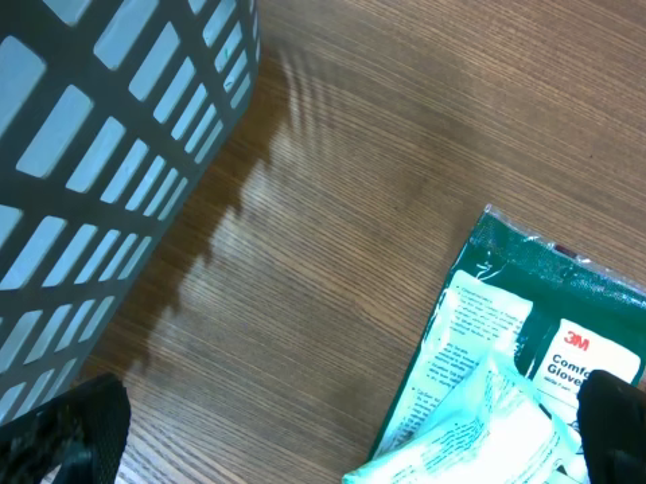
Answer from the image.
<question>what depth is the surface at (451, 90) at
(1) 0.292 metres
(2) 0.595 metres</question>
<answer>1</answer>
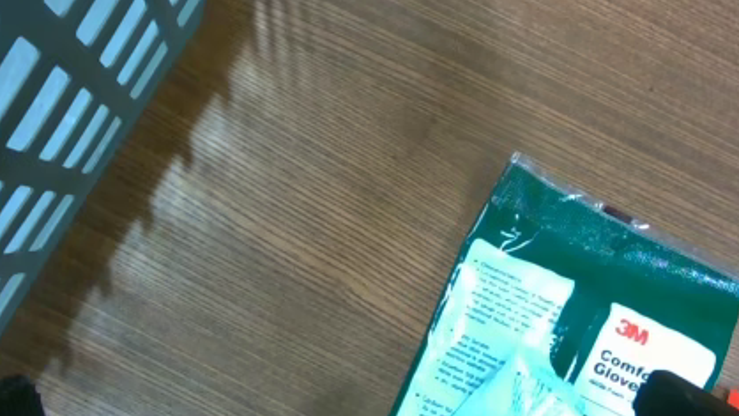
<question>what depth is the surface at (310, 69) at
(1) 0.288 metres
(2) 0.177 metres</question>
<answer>1</answer>
